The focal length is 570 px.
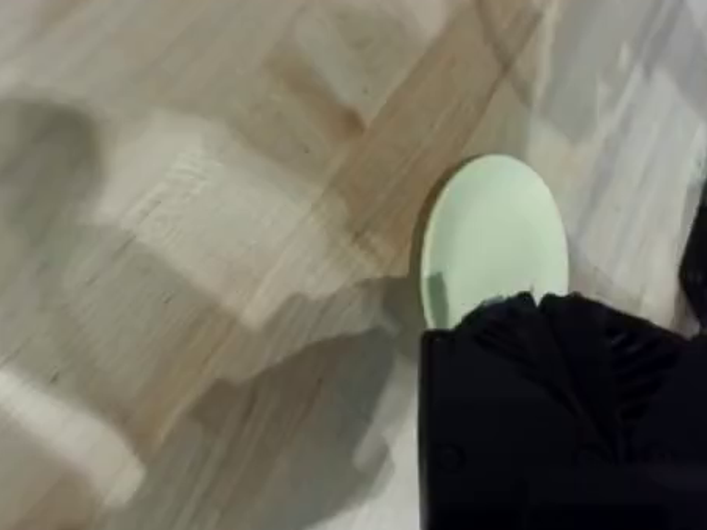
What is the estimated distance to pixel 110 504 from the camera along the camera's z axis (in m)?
0.17

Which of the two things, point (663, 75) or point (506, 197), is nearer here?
point (506, 197)

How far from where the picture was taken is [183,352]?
0.18 meters

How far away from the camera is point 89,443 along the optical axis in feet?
0.53

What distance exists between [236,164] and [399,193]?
0.07 metres

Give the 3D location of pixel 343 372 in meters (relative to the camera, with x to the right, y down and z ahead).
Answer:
(-0.004, 0.041, 0.218)

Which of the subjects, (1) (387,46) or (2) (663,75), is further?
(2) (663,75)

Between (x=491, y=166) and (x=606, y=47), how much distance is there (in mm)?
156

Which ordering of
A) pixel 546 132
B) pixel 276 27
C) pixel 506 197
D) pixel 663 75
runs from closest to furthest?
pixel 276 27 < pixel 506 197 < pixel 546 132 < pixel 663 75

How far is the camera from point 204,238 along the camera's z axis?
184mm

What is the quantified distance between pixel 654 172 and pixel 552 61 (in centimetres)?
14.6

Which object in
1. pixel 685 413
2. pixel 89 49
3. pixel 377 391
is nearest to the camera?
pixel 685 413

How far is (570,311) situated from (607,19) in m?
0.27

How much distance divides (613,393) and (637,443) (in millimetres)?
15

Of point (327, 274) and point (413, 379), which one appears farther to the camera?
point (413, 379)

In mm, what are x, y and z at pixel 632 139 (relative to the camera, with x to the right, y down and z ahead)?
(192, -86, 376)

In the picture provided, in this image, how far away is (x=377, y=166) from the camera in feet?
0.75

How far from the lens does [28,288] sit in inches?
6.07

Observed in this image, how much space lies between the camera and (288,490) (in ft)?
0.66

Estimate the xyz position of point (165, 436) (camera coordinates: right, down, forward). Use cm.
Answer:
(-5.5, 5.1, 17.5)

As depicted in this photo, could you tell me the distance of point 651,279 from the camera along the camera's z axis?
15.58 inches

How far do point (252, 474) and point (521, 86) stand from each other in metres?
0.23

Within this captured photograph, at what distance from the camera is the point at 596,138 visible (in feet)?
1.13
